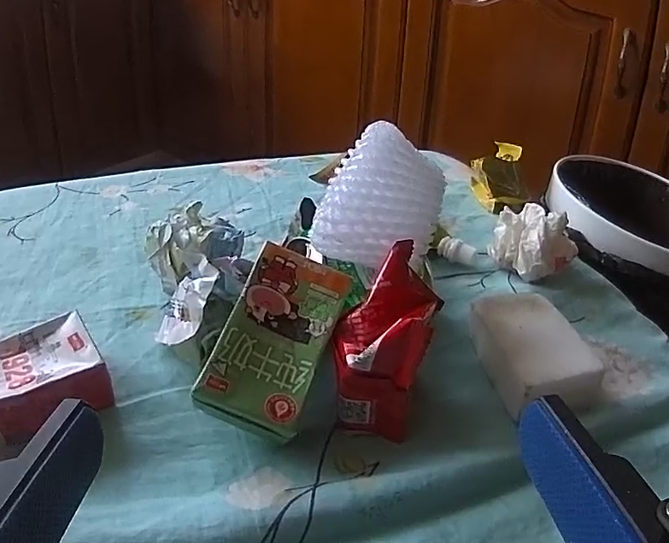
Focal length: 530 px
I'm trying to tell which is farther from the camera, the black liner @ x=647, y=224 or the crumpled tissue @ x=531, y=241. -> the black liner
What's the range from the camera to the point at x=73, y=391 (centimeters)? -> roughly 23.5 centimetres
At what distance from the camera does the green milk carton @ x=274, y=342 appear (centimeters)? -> roughly 24.5 centimetres
